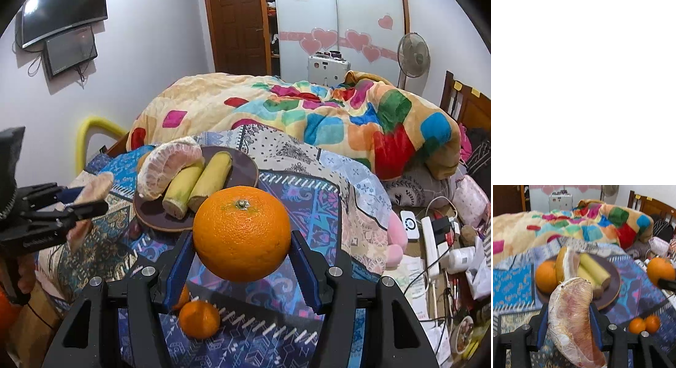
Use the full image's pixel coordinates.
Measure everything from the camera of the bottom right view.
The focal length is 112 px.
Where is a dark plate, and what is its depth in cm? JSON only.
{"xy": [614, 277], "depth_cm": 24.6}
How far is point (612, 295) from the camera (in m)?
0.210
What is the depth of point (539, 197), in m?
1.501
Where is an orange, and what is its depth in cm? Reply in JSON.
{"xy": [546, 277], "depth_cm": 19.5}
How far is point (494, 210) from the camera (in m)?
1.713
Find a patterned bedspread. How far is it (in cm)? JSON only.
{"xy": [506, 286], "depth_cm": 24.6}
